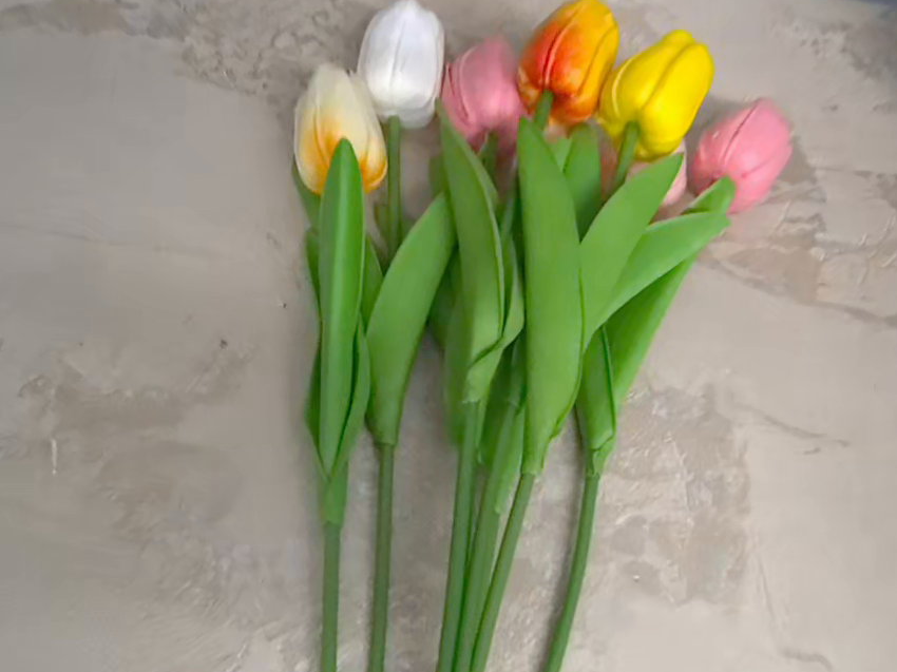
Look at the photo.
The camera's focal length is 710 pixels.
Question: Looking at the gripper camera image, is the yellow tulip located at (653, 94) narrower than 5 centimetres? Answer yes or no.
Answer: yes

Question: Which direction, right or left, would a robot push the yellow tulip located at (653, 94) to get it to the pink tulip located at (477, 94)?
Answer: left

Question: From this view, does the pink tulip located at (477, 94) appear narrower than 4.9 centimetres? Answer yes or no.
Answer: yes

Question: Based on the image, is the white tulip located at (400, 68) less than 1 centimetre across? Answer yes or no.
Answer: no

